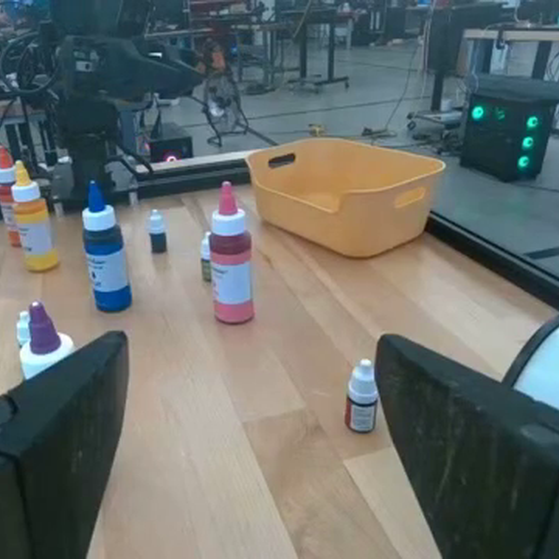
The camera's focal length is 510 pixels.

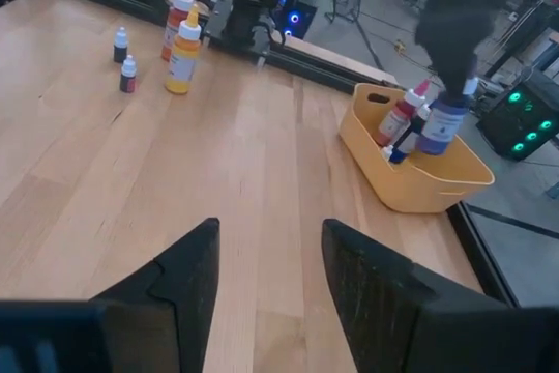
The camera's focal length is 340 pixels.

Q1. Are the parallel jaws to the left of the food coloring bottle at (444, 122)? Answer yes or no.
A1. yes

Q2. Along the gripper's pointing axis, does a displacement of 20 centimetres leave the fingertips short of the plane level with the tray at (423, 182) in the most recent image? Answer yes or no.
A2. yes

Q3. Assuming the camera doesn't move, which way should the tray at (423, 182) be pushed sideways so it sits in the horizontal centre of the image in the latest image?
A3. left

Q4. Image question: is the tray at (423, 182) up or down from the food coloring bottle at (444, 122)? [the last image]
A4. down

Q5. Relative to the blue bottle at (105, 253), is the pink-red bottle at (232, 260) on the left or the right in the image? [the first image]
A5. right

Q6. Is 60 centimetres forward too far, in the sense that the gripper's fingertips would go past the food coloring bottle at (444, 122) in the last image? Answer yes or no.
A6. yes

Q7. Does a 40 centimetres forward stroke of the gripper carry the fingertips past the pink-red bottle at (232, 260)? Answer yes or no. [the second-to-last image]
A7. yes

